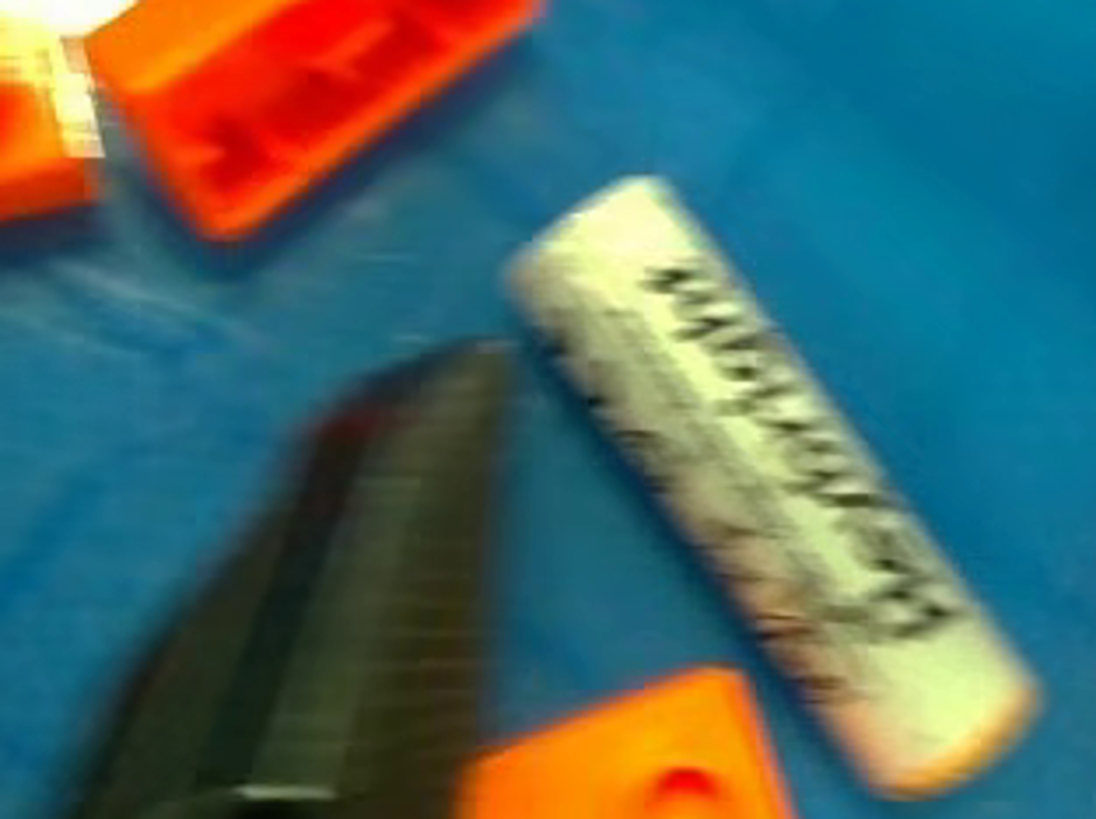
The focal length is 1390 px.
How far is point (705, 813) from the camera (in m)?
0.098
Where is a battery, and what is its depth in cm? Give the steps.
Position in the image: (772, 484)
Opposite edges: (567, 214), (978, 768)
Span in pixels = √((978 − 567)² + (768 − 214)²) = 690 px
Actual span ≈ 5.5 cm
Distance = focal length × actual span / span in pixels = 1390 × 5.5 / 690 = 11.1 cm
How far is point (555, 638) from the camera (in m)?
0.114
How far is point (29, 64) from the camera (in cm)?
10.7
